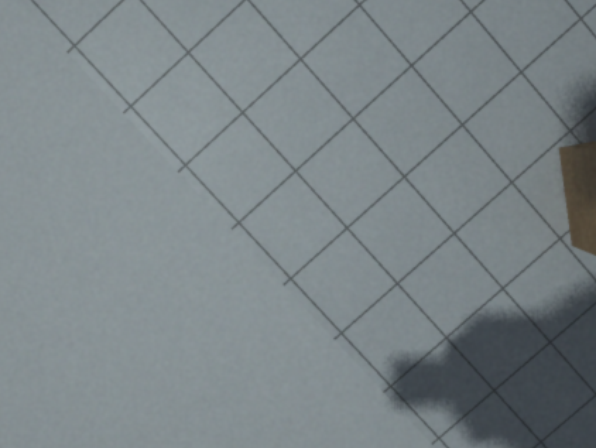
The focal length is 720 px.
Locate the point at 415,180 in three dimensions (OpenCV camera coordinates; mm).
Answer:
(41, -15, 251)

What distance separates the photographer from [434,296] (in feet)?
0.839

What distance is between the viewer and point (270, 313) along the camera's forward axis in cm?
25.9

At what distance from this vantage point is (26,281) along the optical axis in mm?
260

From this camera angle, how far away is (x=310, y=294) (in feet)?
0.843

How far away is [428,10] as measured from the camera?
0.245 metres

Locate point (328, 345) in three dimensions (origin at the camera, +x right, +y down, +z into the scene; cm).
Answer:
(1.1, 4.4, 25.9)

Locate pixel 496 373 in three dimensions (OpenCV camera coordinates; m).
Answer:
(0.073, 0.055, 0.258)

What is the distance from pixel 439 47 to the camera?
246mm

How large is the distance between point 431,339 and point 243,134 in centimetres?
9.9

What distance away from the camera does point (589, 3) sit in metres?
0.243

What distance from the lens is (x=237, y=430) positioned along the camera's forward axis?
10.39 inches

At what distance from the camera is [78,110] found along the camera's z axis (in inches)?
9.93
